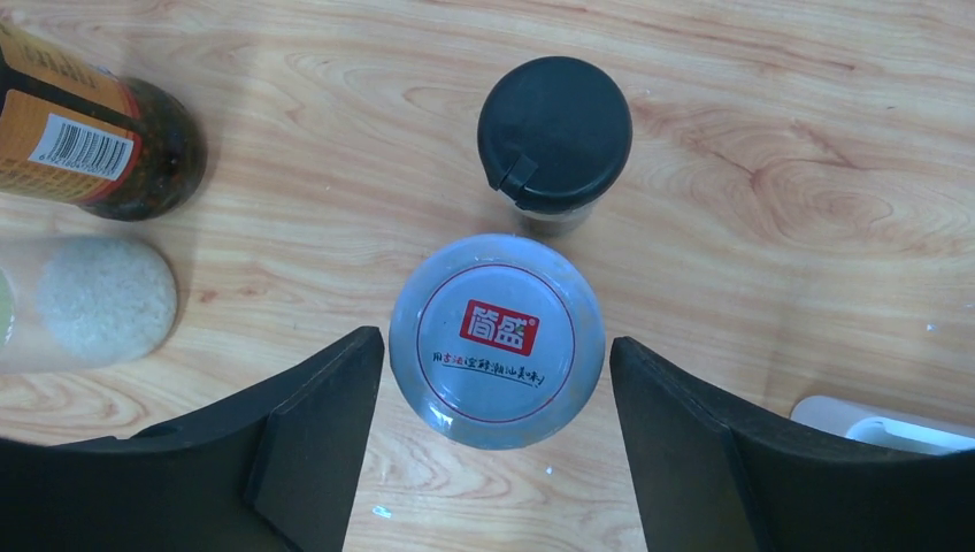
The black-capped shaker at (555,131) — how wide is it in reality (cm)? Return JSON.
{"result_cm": 4.2}
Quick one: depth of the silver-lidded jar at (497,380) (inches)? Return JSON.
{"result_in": 5.4}
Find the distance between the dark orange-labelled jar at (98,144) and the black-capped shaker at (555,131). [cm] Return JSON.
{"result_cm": 17.5}
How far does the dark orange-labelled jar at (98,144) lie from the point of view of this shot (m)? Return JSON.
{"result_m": 0.185}
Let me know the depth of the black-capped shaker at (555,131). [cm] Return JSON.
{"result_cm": 12.9}
